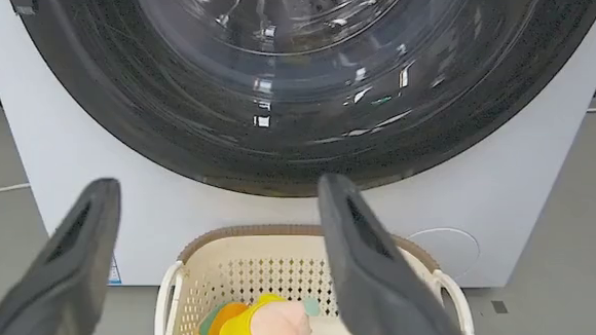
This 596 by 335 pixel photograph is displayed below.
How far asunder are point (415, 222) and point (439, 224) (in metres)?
0.029

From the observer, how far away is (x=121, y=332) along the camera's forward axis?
0.654 metres

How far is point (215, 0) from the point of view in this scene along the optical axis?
48.4 cm

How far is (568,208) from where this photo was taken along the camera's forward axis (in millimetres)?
896

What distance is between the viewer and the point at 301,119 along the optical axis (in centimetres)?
49.9

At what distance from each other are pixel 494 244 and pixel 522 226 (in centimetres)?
3.9

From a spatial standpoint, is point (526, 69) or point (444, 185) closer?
point (526, 69)

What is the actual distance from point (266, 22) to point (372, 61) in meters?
0.114

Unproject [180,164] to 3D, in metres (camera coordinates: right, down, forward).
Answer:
(-0.123, -0.002, 0.505)

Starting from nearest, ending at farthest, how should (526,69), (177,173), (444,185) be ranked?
(526,69) → (177,173) → (444,185)

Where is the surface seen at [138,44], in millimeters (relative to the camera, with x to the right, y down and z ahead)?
(-151, -115, 454)

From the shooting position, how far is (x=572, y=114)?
1.778 ft

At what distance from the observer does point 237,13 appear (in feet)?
1.627

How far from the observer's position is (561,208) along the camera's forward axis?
899mm

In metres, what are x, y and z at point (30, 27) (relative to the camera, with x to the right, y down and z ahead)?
(-0.237, -0.124, 0.412)

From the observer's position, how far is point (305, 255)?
0.630 meters

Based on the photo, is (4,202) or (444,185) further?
(4,202)

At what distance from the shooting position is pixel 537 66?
45.6 centimetres

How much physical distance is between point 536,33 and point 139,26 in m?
0.348

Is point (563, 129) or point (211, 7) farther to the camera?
point (563, 129)

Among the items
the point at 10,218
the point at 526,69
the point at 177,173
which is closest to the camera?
the point at 526,69

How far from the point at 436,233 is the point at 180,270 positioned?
0.314 metres
